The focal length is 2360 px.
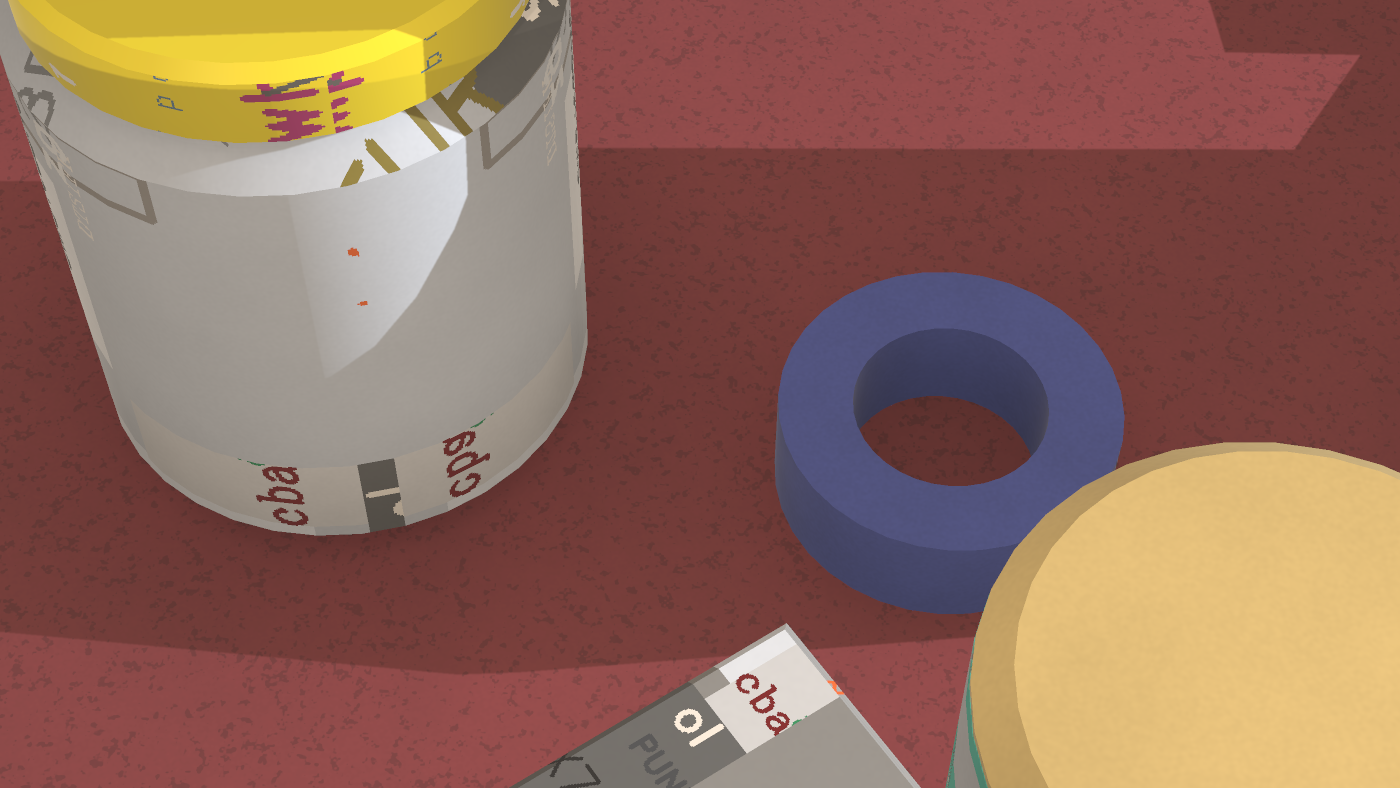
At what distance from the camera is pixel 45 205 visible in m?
0.43

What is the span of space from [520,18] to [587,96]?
0.12 meters

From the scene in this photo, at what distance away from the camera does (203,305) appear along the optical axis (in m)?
0.34

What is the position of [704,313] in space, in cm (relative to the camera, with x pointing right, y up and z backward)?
(0.1, 1.4, -42.1)

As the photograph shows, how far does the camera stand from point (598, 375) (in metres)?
0.41

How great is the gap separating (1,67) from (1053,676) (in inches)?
11.50

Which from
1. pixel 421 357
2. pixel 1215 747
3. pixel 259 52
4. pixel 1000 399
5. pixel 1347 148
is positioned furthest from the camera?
pixel 1347 148

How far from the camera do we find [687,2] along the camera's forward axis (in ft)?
1.53

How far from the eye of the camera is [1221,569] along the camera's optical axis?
0.24 meters

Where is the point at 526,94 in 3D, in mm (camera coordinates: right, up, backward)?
(-24, 42, -332)

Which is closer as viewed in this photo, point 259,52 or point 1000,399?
point 259,52

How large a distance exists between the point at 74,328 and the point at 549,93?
0.401 feet

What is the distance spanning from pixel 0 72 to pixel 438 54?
0.568ft

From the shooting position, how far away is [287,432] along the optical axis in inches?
14.25

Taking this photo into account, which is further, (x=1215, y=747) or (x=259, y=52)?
(x=259, y=52)

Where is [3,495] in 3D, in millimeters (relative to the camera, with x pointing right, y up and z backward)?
(-117, -17, -396)

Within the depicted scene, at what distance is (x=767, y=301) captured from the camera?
0.42 metres

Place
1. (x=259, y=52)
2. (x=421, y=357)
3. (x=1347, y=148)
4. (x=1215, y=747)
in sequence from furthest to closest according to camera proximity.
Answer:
(x=1347, y=148), (x=421, y=357), (x=259, y=52), (x=1215, y=747)

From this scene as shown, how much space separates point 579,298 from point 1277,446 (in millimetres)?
159

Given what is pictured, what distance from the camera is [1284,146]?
445mm

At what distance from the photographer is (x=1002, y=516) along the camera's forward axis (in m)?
0.37

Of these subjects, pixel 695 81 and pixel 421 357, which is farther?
pixel 695 81

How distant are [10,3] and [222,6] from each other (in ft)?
0.11
